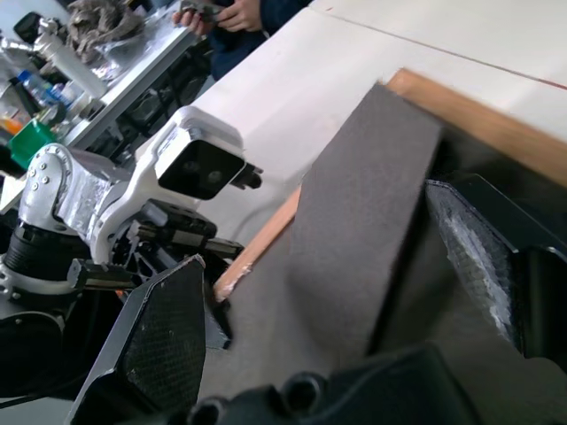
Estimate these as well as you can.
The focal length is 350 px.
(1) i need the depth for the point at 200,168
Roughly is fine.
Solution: 19 cm
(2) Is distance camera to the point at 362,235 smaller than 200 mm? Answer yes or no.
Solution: Yes
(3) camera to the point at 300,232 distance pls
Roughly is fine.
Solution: 12 cm
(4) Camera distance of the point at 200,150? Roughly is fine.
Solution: 18 cm
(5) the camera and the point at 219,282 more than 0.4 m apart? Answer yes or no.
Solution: No
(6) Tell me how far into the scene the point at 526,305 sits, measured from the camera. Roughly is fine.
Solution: 6 cm
